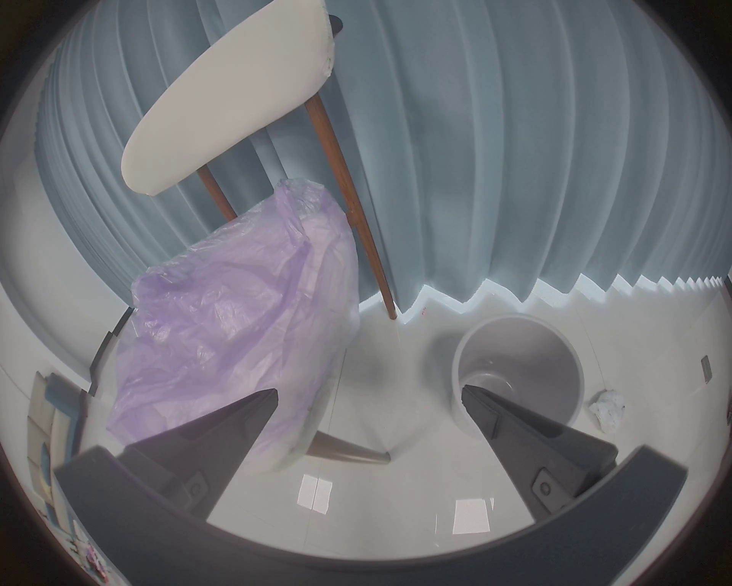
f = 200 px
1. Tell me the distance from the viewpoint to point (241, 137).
26.7 centimetres
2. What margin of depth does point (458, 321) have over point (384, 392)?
8.6 centimetres
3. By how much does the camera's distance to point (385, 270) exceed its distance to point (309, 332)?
40.5 centimetres
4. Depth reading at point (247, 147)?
36.9 centimetres
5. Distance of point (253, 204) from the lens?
48.3 centimetres
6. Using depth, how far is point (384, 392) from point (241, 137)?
67.3 centimetres
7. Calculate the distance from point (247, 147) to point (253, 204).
15.7 centimetres
